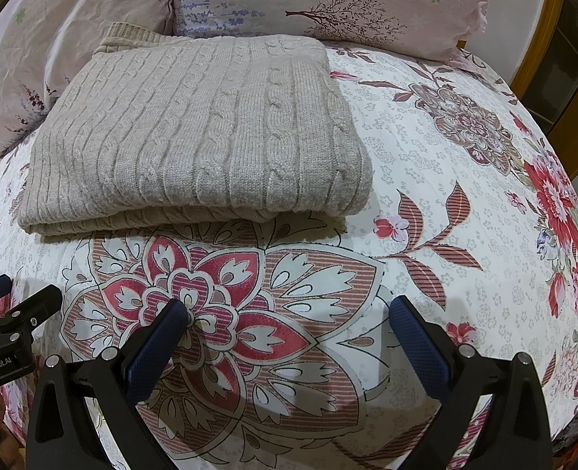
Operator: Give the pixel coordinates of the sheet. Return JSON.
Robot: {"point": [465, 172]}
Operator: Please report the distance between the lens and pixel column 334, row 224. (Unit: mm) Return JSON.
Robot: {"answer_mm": 154}
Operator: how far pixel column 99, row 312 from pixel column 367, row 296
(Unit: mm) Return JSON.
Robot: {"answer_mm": 183}
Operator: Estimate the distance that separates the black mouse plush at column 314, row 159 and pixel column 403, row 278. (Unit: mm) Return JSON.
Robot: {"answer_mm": null}
